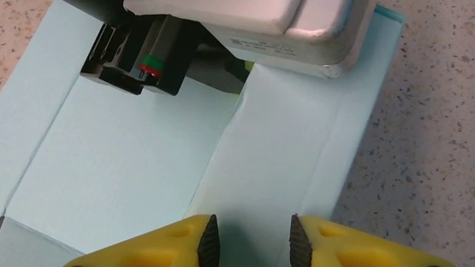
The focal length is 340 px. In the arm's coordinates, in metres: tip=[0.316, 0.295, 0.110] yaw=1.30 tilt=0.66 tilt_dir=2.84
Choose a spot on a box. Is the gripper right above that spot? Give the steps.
Box: at (281, 155)
Where the gripper would land: (253, 231)
Error right in the picture ~ 0.009 m
Error up in the picture ~ 0.021 m
Picture right, in the arm's axes = (cos(yaw), sin(yaw)) = (cos(1.30), sin(1.30)) = (0.267, 0.964)
Picture up, in the arm's axes = (-sin(yaw), cos(yaw)) = (-0.964, 0.267)
Move = error right * picture right + error up * picture up = 0.009 * (0.267, 0.964) + 0.021 * (-0.964, 0.267) = (-0.018, 0.014) m
Target = tip + move = (0.316, 0.295) + (-0.018, 0.014) = (0.298, 0.309) m
Distance to move = sqrt((-0.018)**2 + 0.014**2) = 0.023 m
Lined up (within 0.02 m)? 0.023 >= 0.02, so no
